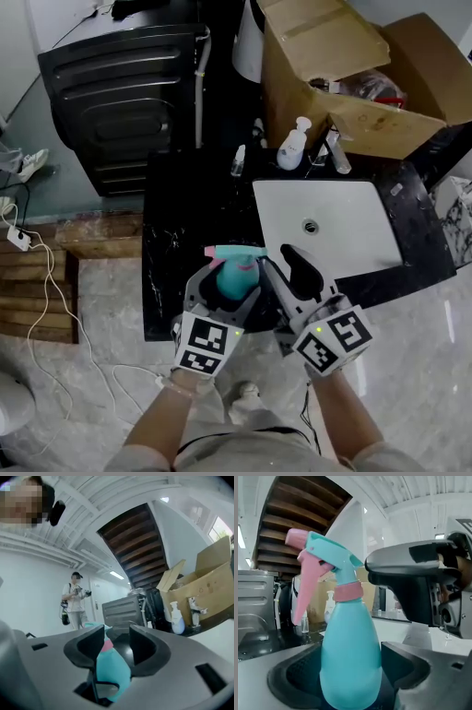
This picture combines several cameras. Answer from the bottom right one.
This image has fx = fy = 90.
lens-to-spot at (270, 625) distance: 0.39 m.
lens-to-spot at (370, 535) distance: 2.00 m.
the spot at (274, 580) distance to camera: 0.45 m.
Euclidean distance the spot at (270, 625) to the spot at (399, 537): 2.54 m.
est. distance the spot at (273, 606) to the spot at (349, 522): 1.71 m.
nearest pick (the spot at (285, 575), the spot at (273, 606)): The spot at (273, 606).
